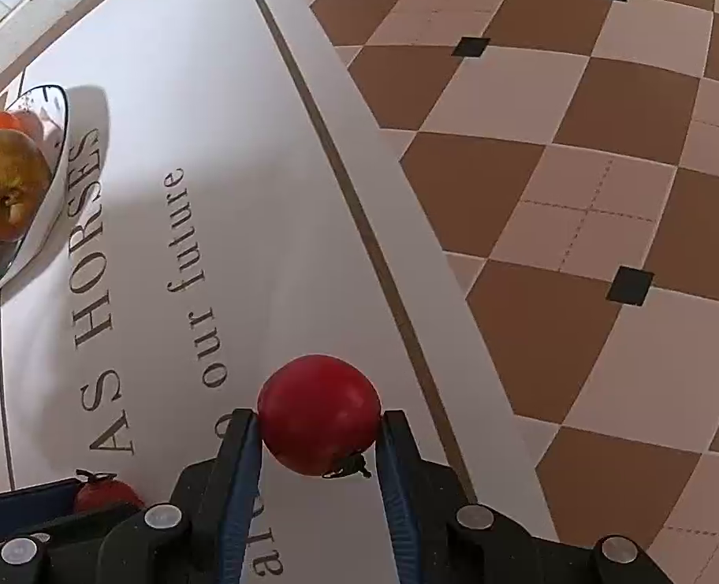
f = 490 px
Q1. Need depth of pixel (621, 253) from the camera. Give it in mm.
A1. 144 mm.

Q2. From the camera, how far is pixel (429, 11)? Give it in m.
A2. 0.199 m.

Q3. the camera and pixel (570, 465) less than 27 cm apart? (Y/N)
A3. Y.

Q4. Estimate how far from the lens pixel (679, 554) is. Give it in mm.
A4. 110 mm.

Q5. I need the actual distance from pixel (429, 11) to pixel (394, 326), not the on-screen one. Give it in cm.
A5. 14.9 cm.

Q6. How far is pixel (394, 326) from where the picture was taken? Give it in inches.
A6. 6.4 in.

